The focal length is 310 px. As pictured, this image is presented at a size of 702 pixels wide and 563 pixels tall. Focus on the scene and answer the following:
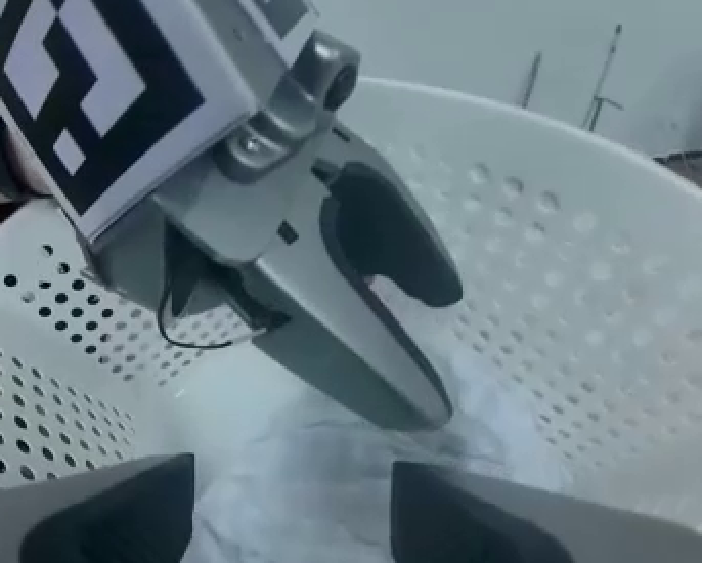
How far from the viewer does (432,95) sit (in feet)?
0.460

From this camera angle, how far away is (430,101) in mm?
143

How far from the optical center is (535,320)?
6.47 inches

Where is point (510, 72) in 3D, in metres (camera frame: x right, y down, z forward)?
(0.694, -0.873, 1.137)

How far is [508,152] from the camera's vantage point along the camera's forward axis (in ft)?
0.428

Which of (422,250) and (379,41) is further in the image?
(379,41)

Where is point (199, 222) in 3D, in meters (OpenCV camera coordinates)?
(-0.039, -0.016, 0.074)

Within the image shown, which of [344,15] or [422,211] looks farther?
[344,15]

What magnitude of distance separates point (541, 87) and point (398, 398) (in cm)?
169.0

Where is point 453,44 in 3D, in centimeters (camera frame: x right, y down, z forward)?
(40.3, -87.2, 99.5)

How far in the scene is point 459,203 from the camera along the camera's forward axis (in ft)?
0.545

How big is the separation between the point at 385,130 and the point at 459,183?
0.172 ft

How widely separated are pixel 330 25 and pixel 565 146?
1.066 metres

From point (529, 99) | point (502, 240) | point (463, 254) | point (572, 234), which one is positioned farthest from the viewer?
point (529, 99)

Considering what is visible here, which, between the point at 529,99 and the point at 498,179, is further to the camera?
the point at 529,99

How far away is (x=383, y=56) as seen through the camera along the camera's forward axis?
967mm

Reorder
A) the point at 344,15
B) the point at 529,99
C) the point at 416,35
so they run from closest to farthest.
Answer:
1. the point at 344,15
2. the point at 416,35
3. the point at 529,99

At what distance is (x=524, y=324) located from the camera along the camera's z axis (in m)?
0.171

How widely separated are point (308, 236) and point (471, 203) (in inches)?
3.99

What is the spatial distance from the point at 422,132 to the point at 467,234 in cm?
6.1

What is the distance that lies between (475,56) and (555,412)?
1344 millimetres

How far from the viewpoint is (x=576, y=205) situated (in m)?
0.119

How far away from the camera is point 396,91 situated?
15.3cm
